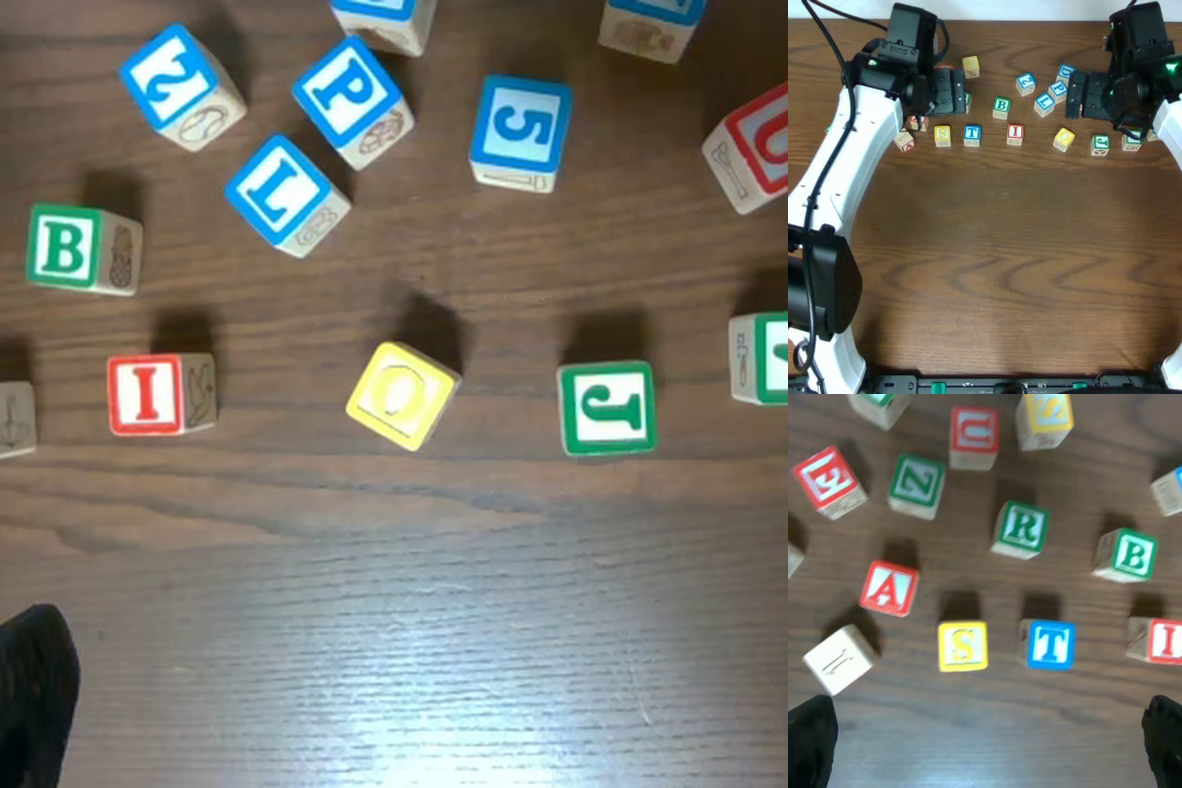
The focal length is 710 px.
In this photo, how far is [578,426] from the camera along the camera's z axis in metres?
0.239

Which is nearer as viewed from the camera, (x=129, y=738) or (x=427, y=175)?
(x=427, y=175)

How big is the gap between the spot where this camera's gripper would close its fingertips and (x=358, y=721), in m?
0.220

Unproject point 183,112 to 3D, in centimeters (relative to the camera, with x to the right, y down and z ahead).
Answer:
(-7.6, -10.2, 25.9)

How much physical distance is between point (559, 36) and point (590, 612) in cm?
21.9

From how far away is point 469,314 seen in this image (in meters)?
0.274

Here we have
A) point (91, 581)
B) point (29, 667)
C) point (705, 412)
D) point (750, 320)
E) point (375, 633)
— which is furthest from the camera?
point (91, 581)

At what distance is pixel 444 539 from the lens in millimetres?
280

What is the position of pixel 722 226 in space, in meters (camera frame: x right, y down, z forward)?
(0.121, -0.061, 0.256)

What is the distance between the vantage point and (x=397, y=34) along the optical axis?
0.832ft

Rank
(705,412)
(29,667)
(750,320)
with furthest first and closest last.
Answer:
(705,412), (750,320), (29,667)

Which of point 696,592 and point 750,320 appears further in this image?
point 696,592

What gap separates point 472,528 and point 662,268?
0.401 feet

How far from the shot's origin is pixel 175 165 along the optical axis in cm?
29.2

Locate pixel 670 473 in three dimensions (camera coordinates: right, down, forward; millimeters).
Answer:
(104, 30, 264)

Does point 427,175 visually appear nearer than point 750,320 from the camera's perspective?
No

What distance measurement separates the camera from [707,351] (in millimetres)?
259

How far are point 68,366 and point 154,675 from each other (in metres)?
0.137

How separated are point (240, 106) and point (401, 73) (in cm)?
6.4

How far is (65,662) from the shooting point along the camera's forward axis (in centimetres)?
9.5

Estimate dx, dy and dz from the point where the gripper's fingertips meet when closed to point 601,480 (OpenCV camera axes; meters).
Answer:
(0.076, -0.002, 0.173)

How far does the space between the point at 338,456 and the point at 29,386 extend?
13.9cm

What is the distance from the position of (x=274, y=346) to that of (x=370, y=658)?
132 mm

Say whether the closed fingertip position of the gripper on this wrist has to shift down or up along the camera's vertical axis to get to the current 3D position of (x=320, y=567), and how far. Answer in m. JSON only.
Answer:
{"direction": "down", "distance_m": 0.036}

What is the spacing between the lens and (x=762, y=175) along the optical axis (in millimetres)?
225

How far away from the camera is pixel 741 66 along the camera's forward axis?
25.2cm

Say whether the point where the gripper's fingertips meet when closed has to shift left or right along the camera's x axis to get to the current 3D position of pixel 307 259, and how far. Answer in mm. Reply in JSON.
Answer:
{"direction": "left", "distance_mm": 37}
